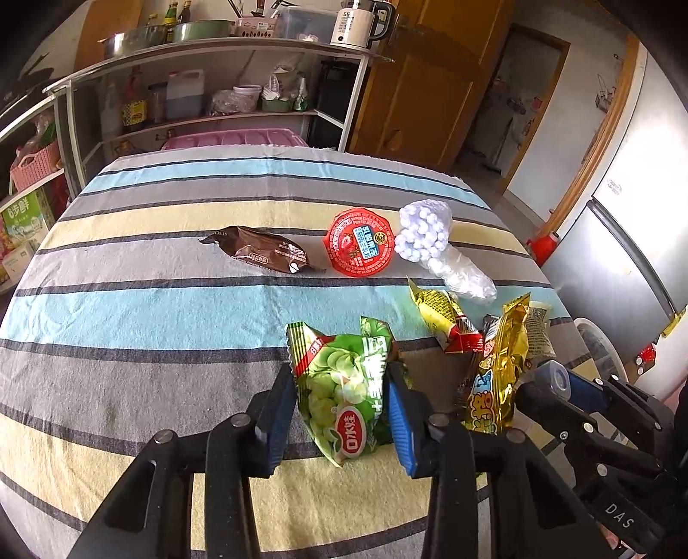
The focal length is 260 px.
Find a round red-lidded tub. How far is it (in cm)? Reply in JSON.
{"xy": [359, 243], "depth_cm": 17.0}
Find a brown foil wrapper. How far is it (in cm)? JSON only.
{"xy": [262, 254], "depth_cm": 16.0}
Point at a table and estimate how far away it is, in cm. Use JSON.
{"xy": [142, 310], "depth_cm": 12.6}
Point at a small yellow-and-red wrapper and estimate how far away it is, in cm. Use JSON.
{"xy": [445, 318], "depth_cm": 14.5}
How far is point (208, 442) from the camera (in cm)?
6.3
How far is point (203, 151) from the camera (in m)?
0.27
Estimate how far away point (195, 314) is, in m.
0.14
